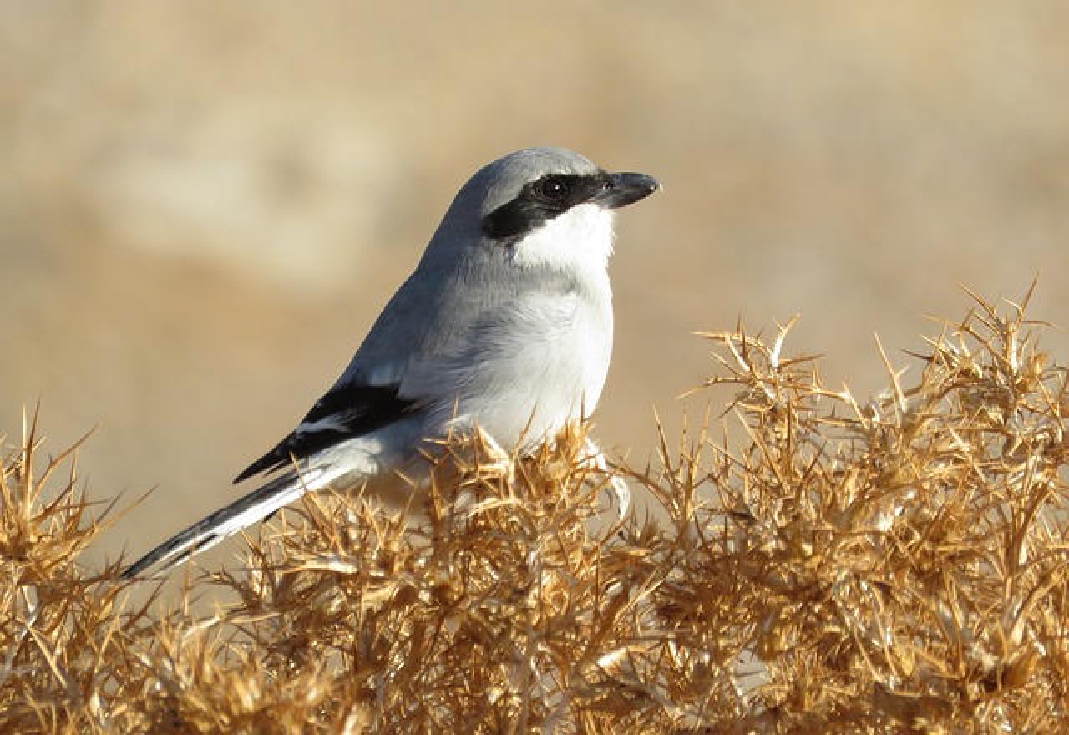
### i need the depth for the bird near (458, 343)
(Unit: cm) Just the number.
66.1

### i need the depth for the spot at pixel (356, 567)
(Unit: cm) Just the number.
41.2

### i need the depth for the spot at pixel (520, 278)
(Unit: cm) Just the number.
69.4

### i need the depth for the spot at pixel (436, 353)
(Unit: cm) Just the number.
66.0

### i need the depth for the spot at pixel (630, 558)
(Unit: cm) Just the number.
41.4

